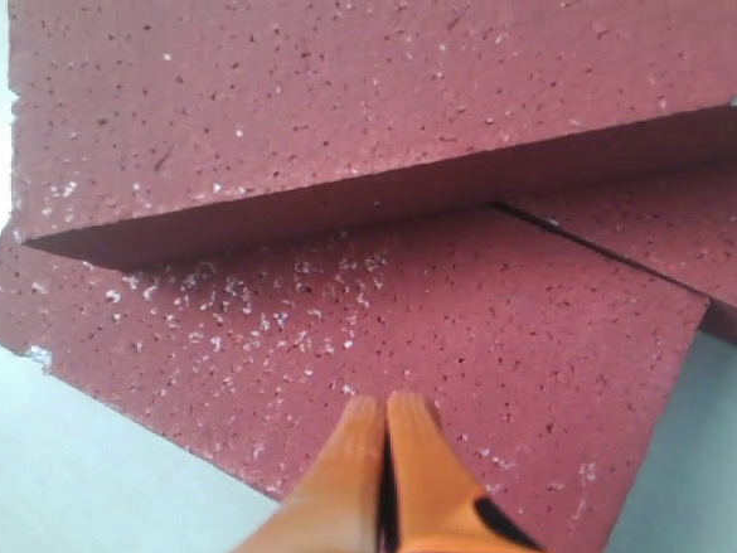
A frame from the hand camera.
Operator: Is the brick at (185,129) right of the gripper or left of it? Tell me briefly.
Robot: To bring the tool in line with the brick at (185,129), nudge it left.
Operator: Please estimate how far the brick at (185,129) lies ahead of the gripper tips along its pointing axis. Tell me briefly.
Robot: The approach-axis offset between the TCP and the brick at (185,129) is 7.5 centimeters.
